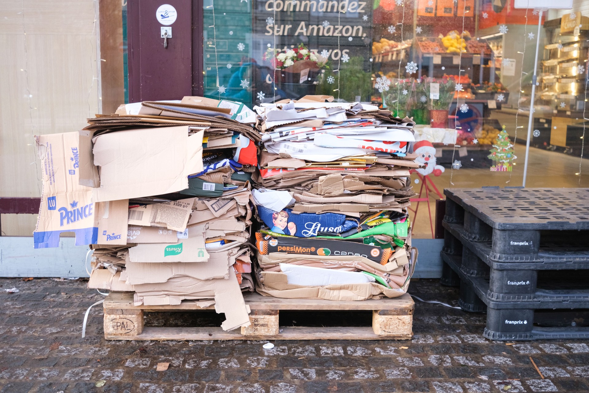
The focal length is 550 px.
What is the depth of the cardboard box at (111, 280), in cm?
375.8
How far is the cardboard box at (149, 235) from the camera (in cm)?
355.5
